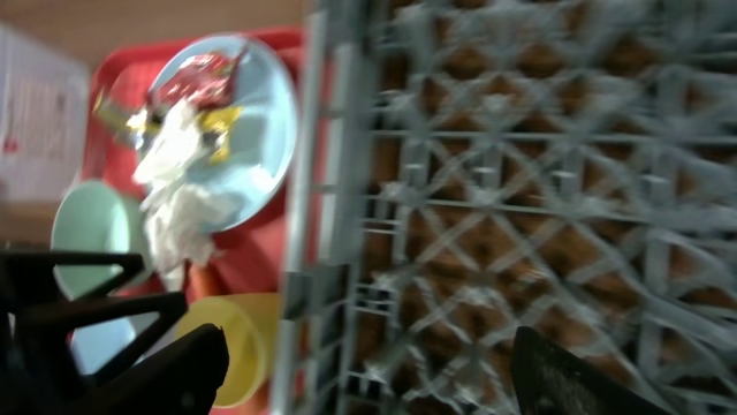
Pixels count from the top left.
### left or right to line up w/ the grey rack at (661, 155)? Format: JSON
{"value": "right"}

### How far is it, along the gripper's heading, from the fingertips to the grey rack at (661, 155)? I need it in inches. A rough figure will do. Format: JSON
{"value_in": 6}

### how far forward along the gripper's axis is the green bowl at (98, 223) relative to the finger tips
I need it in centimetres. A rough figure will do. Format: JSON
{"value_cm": 28}

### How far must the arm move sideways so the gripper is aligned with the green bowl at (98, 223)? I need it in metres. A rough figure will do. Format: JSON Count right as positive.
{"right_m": -0.29}

